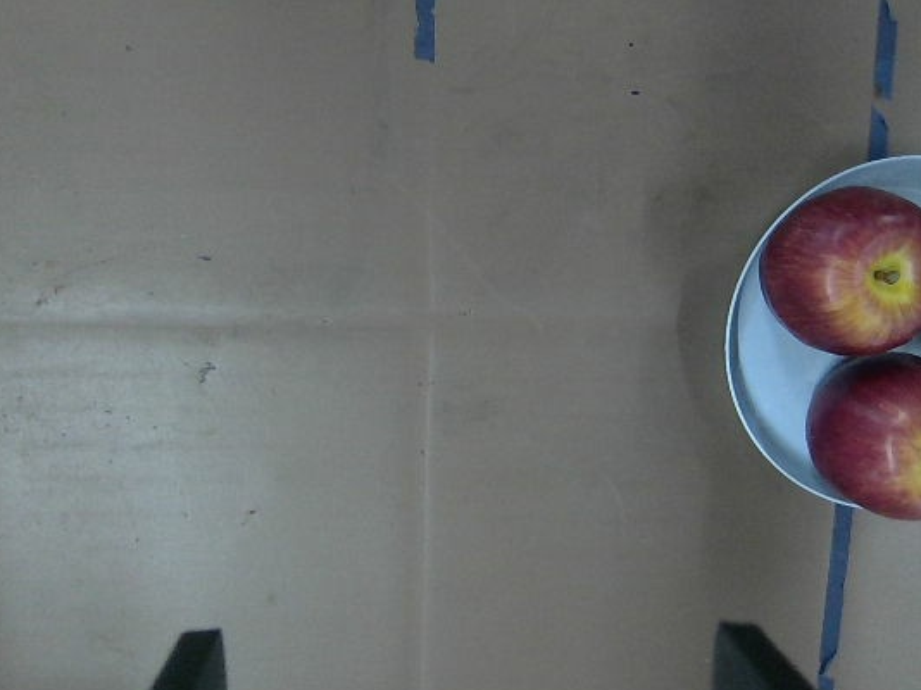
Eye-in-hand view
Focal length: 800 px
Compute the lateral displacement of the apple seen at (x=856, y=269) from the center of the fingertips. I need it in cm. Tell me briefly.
It's 18.7 centimeters to the right.
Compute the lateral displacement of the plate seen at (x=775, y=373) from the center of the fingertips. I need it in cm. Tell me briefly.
It's 18.1 centimeters to the right.
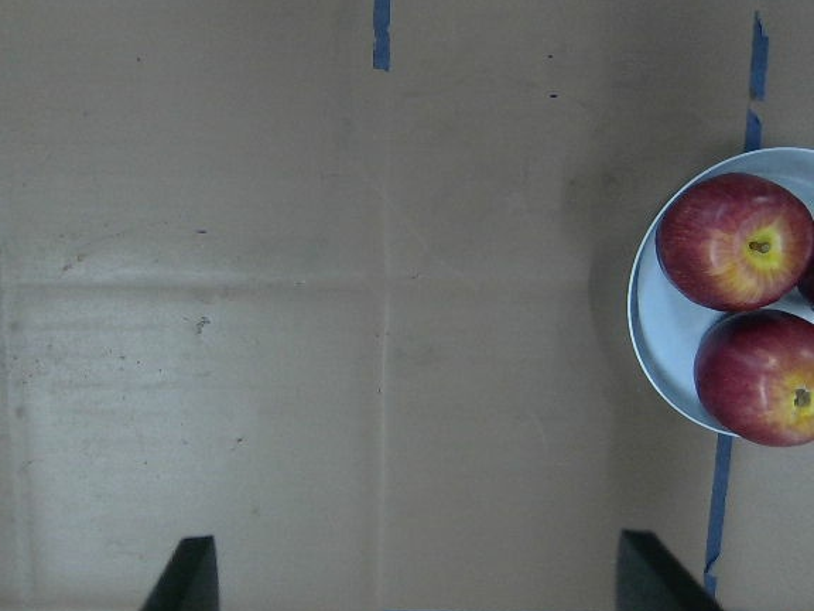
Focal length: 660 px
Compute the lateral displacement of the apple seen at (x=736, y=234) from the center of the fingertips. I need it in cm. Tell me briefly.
It's 18.8 centimeters to the right.
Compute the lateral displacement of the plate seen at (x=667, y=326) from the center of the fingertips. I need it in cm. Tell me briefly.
It's 18.1 centimeters to the right.
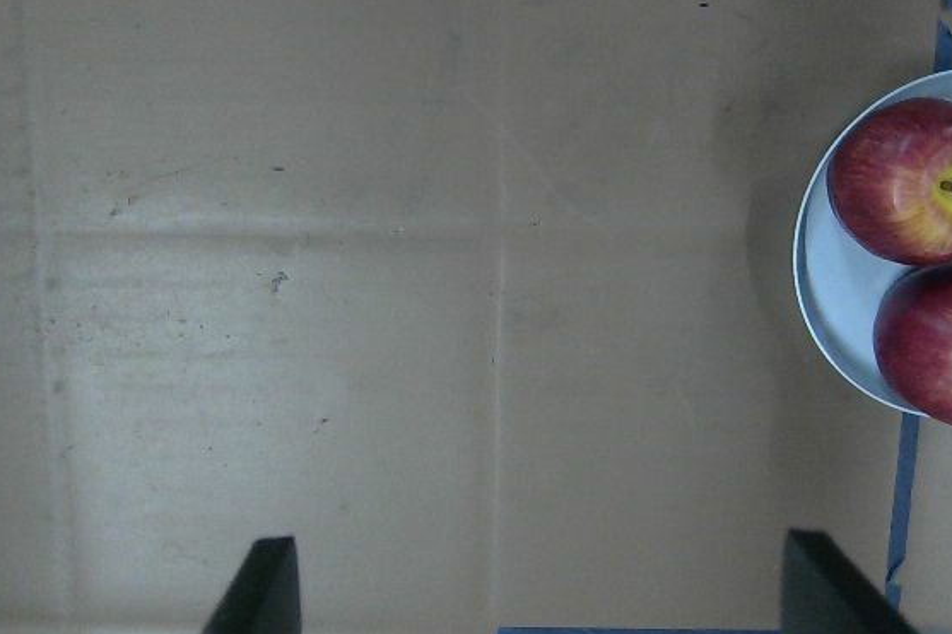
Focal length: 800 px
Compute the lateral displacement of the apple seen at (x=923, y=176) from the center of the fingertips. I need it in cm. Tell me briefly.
It's 18.7 centimeters to the right.
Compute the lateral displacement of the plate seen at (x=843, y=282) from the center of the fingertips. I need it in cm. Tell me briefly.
It's 18.2 centimeters to the right.
